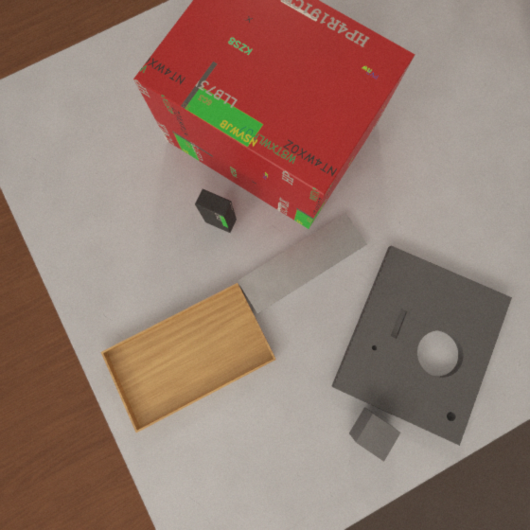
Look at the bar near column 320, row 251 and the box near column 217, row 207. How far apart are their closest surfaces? 4.1 cm
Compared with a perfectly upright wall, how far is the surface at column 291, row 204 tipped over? 0 deg
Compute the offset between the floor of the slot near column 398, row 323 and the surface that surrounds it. 0.3 cm
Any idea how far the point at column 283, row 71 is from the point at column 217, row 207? 10.8 cm
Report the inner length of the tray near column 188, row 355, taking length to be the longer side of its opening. 12.7 cm
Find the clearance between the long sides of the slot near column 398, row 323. 0.6 cm
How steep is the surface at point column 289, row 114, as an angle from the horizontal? 0 deg
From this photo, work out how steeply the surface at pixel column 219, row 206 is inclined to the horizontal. 1 deg
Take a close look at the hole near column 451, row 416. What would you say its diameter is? 0.8 cm
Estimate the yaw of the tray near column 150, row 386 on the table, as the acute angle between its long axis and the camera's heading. 64 deg
